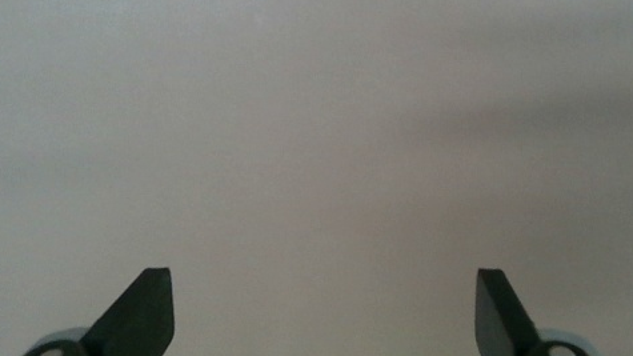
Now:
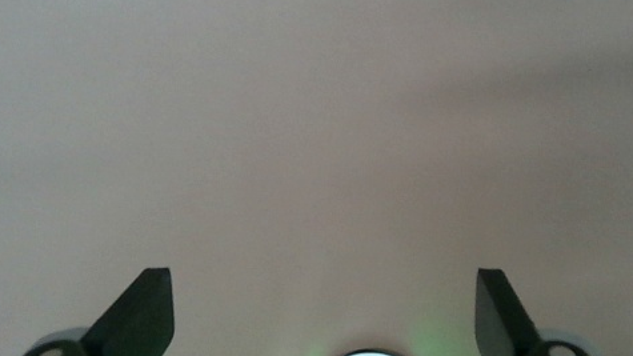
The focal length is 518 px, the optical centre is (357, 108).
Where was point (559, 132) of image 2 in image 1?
[547, 212]
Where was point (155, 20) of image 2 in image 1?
[142, 73]
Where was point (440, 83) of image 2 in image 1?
[429, 155]
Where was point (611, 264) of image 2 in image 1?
[596, 351]
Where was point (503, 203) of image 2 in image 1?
hidden
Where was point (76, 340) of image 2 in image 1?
on the gripper
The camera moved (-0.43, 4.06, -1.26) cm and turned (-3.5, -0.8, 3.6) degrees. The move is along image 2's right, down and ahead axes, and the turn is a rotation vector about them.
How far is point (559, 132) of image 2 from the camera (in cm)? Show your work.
Match in image 1: (547, 212)
Lens distortion: small
Without the rotation = (547, 212) rotated by (3.5, 0.8, -3.6) degrees = (559, 168)
Shift in y = 168 - 132 = 36 px
Pixels from centre = 168 - 108 = 60 px
Depth = (focal length · move down - pixels from centre · move ahead) / shift = (518 · 4.06 - 60 · (-1.26)) / 36 = (2103.08 - (-75.6)) / 36 = 2178.68 / 36 = 60.5 cm
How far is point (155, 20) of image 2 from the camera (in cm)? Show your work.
Match in image 1: (142, 73)
Lens distortion: small
Without the rotation = (142, 73) rotated by (3.5, 0.8, -3.6) degrees = (147, 55)
Shift in y = 55 - 20 = 35 px
Pixels from centre = 55 - 108 = -53 px
Depth = (focal length · move down - pixels from centre · move ahead) / shift = (518 · 4.06 - (-53) · (-1.26)) / 35 = (2103.08 - 66.78) / 35 = 2036.3 / 35 = 58.2 cm
